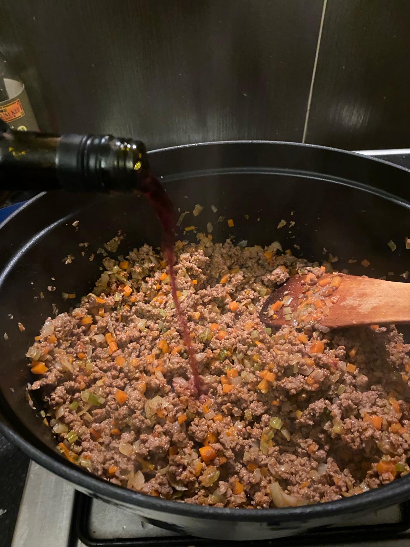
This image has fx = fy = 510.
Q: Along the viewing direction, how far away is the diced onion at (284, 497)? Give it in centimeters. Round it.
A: Roughly 27 cm.
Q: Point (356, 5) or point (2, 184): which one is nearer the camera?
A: It looks like point (2, 184) is nearer.
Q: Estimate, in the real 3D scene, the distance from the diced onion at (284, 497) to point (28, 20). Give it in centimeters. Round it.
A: Straight line: 31 cm.
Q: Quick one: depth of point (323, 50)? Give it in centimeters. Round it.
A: Maybe 33 cm.
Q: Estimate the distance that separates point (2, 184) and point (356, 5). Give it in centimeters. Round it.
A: I'd say 24 cm.
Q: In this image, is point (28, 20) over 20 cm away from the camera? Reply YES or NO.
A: YES
